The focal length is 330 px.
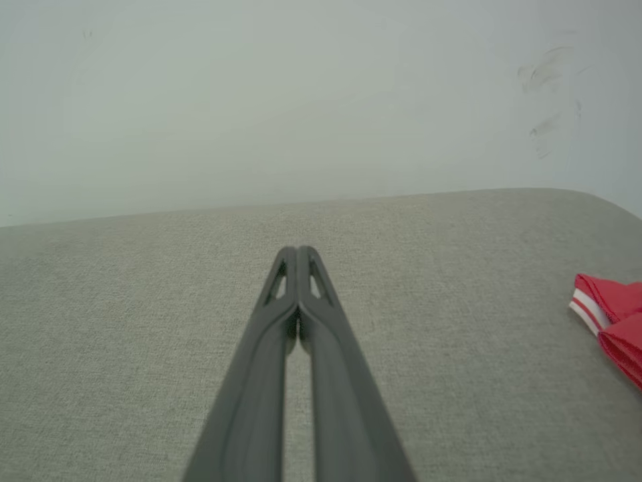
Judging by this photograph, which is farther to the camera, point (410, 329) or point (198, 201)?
point (198, 201)

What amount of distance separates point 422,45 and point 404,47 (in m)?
0.027

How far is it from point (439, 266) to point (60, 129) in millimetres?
709

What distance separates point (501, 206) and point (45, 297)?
19.87 inches

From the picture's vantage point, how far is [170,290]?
292mm

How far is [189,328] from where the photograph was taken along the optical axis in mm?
251

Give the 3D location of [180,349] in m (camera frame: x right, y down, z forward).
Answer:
(-0.105, 0.081, 0.235)

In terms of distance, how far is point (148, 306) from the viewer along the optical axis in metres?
0.275

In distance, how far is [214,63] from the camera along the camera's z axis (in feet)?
1.700

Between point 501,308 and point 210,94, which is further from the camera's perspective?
point 210,94

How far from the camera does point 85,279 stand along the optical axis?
0.316 meters

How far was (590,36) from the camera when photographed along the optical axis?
19.56 inches

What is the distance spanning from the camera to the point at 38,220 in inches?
27.32

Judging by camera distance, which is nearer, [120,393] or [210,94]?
[120,393]

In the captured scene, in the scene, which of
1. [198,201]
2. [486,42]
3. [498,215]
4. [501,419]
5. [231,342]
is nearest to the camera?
[501,419]

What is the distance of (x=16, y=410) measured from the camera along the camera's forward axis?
0.198 m

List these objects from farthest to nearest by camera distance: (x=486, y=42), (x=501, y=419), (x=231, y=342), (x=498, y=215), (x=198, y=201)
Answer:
(x=198, y=201) → (x=486, y=42) → (x=498, y=215) → (x=231, y=342) → (x=501, y=419)

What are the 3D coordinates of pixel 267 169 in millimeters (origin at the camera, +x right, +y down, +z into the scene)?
(-104, -136, 614)

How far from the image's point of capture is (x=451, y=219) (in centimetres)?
37.4

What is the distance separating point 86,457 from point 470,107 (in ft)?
2.112

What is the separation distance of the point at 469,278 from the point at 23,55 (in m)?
0.773

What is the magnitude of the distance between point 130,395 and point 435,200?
0.378 metres

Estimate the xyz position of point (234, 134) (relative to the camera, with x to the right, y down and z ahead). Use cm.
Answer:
(-15.8, -19.3, 58.0)
